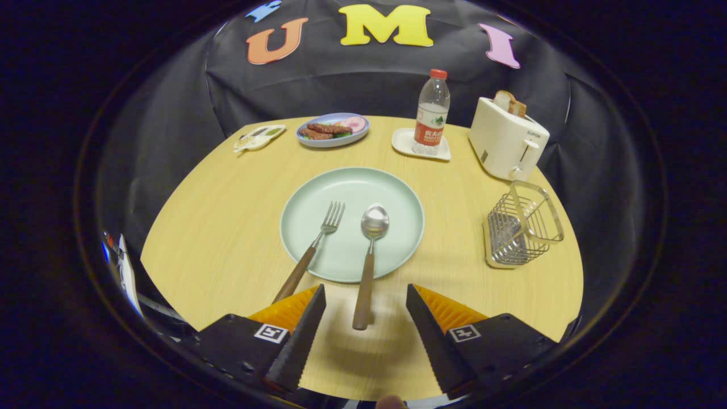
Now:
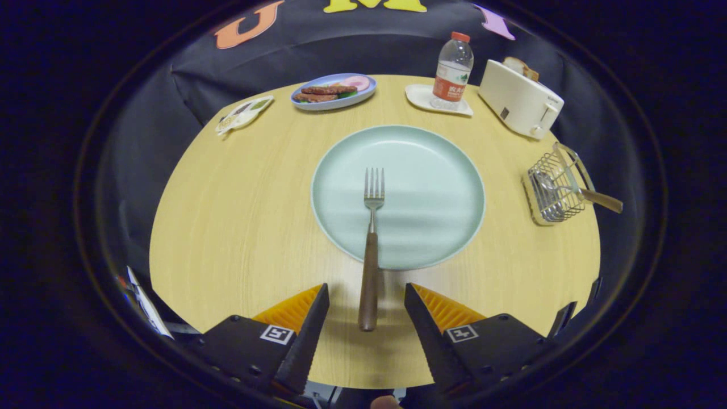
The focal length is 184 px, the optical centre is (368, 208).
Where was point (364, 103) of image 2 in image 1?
[354, 144]
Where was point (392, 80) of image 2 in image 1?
[389, 122]
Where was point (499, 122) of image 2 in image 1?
[479, 167]
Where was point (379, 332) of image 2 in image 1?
hidden
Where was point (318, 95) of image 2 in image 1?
[317, 133]
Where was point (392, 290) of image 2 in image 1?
hidden
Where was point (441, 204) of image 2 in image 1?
[382, 237]
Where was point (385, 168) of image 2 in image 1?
[346, 203]
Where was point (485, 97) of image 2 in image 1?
[473, 140]
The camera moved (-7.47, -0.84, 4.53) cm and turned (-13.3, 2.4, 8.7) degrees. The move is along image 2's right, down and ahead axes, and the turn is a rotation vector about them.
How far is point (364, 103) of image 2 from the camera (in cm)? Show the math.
Same point in image 1: (354, 144)
Lens distortion: too large to triangulate
Estimated depth ≈ 31.9 cm
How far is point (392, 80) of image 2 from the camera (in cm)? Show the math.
Same point in image 1: (389, 122)
Lens distortion: too large to triangulate
Estimated depth ≈ 37.9 cm
